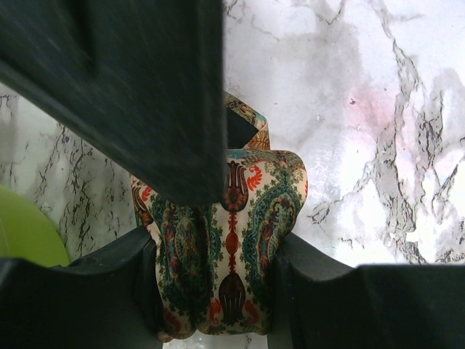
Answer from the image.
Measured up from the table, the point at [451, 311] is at 12 cm.
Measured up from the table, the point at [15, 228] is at 4 cm.
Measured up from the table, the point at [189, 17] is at 11 cm.
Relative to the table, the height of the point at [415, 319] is 12 cm.
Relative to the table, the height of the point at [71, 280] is 11 cm.
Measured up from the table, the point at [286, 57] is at 0 cm.
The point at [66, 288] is 11 cm above the table.
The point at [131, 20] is 11 cm above the table.
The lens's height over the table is 16 cm.
